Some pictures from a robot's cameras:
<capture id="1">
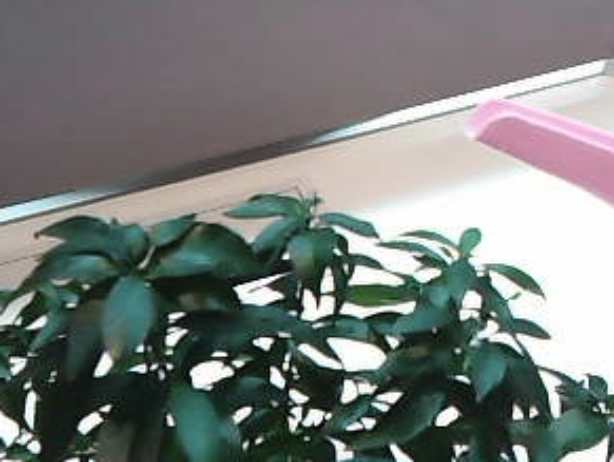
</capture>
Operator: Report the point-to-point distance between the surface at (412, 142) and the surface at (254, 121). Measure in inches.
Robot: 5.5 inches
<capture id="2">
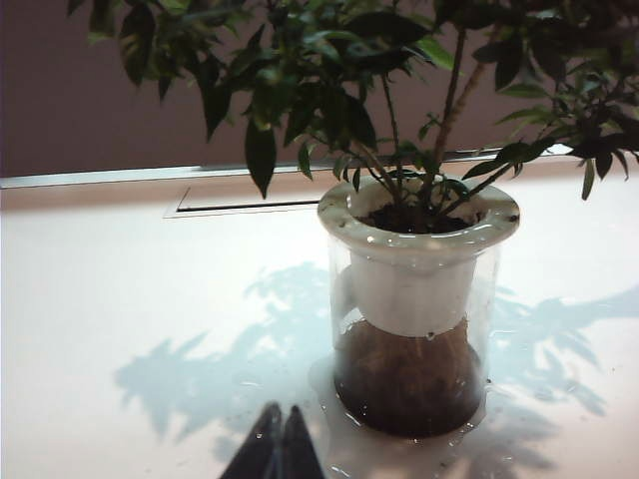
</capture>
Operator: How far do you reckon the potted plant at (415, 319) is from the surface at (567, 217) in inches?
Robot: 15.4 inches
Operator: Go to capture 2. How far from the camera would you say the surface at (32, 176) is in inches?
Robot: 28.6 inches
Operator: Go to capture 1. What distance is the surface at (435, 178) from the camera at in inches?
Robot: 30.7 inches
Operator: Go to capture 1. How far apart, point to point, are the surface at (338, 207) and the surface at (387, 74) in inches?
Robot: 5.0 inches
